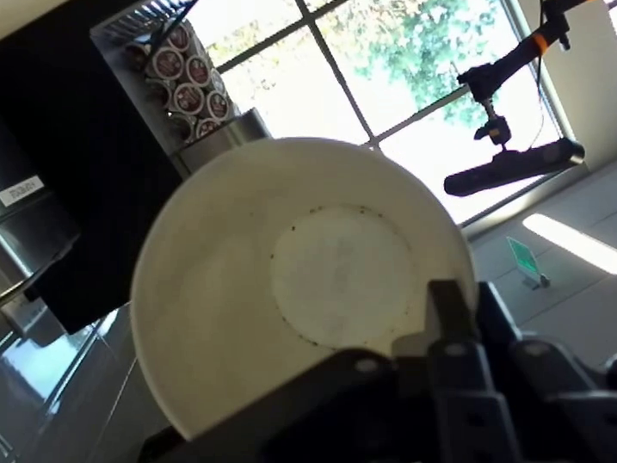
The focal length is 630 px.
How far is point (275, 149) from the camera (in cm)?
18.2
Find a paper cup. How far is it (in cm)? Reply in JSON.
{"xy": [320, 279], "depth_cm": 20.3}
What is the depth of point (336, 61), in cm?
388.4
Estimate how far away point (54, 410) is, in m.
0.92
